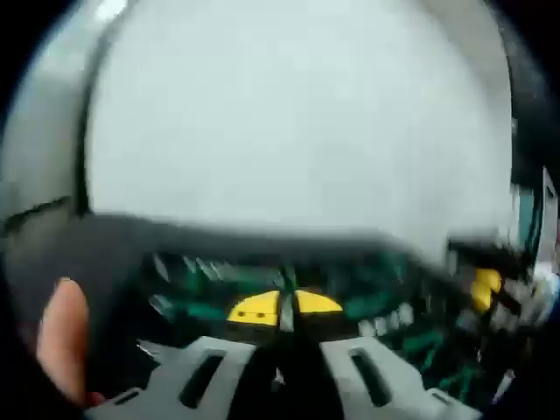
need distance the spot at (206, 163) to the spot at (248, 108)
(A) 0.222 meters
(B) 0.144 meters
A
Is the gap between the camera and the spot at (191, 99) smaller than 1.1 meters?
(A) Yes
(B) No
A
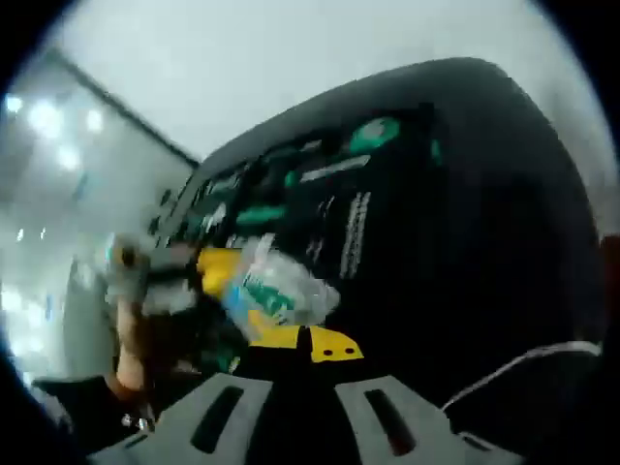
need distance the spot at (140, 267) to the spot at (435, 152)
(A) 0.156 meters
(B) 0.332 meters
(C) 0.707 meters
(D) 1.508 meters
B
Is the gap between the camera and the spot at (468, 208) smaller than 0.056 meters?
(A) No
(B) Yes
A
